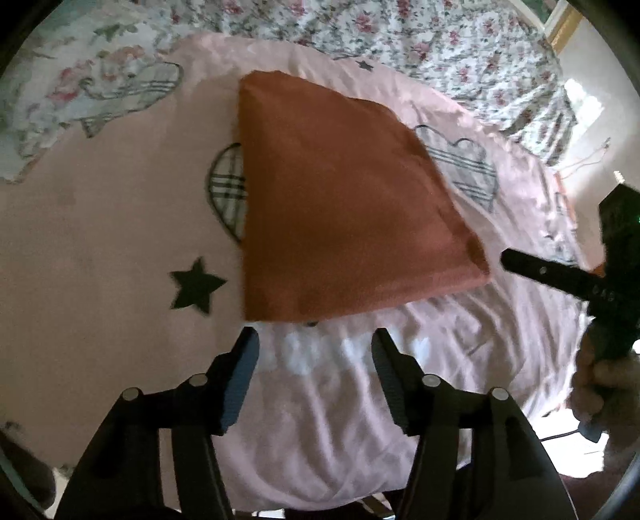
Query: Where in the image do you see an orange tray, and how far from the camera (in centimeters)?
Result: not in this picture
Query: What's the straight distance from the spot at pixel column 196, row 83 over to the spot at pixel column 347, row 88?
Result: around 25 centimeters
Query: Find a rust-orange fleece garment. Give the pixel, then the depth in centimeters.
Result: column 343, row 223, 18 centimeters
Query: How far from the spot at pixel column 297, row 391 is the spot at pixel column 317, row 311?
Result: around 6 centimeters
